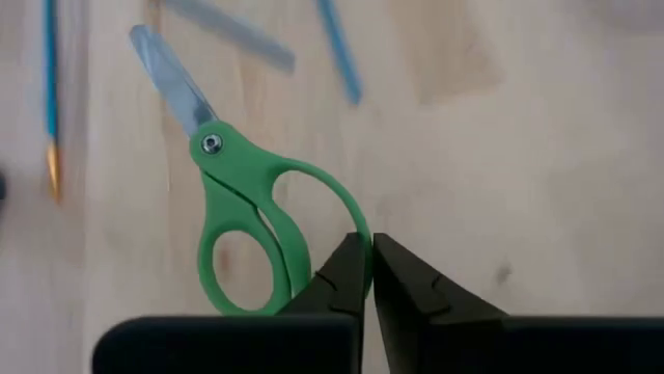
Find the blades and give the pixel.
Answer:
(170, 77)

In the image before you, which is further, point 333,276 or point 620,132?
point 620,132

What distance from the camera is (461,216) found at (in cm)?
16.1

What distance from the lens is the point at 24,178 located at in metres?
0.189

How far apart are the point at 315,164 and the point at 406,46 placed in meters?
0.088

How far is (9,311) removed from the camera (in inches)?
6.60

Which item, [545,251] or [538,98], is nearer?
[545,251]

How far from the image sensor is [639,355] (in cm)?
3.5

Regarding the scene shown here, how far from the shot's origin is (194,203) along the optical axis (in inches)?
6.92

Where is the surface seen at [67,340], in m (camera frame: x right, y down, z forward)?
(-0.129, 0.074, 0.161)

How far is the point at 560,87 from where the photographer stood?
6.94 inches

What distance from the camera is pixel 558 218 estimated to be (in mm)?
157

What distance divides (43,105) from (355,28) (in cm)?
19.6

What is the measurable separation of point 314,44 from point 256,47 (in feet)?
0.116

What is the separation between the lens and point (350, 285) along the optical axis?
69mm

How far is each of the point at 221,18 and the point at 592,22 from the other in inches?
8.62

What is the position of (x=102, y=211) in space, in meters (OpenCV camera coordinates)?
(-0.125, 0.012, 0.179)

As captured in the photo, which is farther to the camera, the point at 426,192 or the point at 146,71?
the point at 146,71
